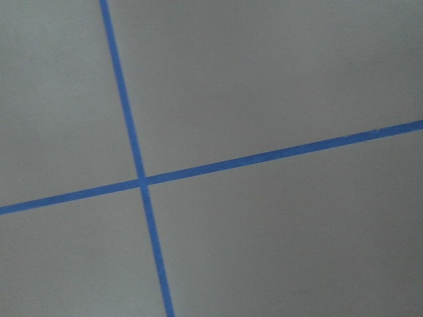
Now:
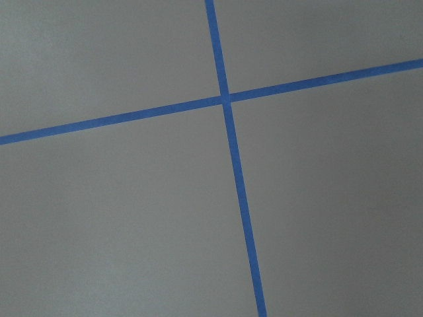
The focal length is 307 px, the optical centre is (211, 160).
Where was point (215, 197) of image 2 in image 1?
[134, 281]
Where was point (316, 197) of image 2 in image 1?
[235, 281]
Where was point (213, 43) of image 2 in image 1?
[129, 128]
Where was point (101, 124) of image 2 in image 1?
[27, 208]
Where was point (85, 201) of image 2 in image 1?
[14, 283]
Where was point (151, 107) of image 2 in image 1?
[72, 191]
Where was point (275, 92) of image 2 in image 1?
[190, 175]
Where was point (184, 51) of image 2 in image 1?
[102, 137]
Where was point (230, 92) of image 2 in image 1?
[146, 175]
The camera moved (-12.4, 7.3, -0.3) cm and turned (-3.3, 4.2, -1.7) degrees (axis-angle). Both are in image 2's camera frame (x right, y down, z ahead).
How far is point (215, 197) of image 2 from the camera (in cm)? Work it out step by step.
Match in image 1: (134, 281)
Lens distortion: small
Corrected for the turn = (134, 281) rotated by (3.3, -4.2, 1.7) degrees = (108, 261)
Parallax in x = 108 - 215 = -107 px
Pixels from centre = 108 - 211 = -103 px
Depth = (focal length * move right - pixels from centre * move ahead) / parallax = (307 * (-12.4) - (-103) * (-0.3)) / (-107) = (-3806.8 - 30.9) / (-107) = -3837.7 / (-107) = 35.9 cm
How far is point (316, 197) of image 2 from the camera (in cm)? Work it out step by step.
Match in image 1: (235, 281)
Lens distortion: small
Corrected for the turn = (235, 281) rotated by (3.3, -4.2, 1.7) degrees = (209, 261)
Parallax in x = 209 - 316 = -107 px
Pixels from centre = 209 - 211 = -2 px
Depth = (focal length * move right - pixels from centre * move ahead) / parallax = (307 * (-12.4) - (-2) * (-0.3)) / (-107) = (-3806.8 - 0.6) / (-107) = -3807.4 / (-107) = 35.6 cm
